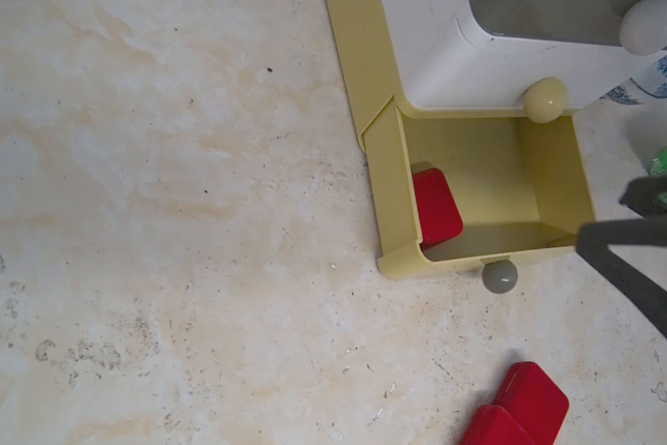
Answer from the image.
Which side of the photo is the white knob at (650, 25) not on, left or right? Left
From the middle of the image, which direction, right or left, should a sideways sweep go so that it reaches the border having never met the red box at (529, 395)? Left
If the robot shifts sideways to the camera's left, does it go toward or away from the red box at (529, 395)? Away from
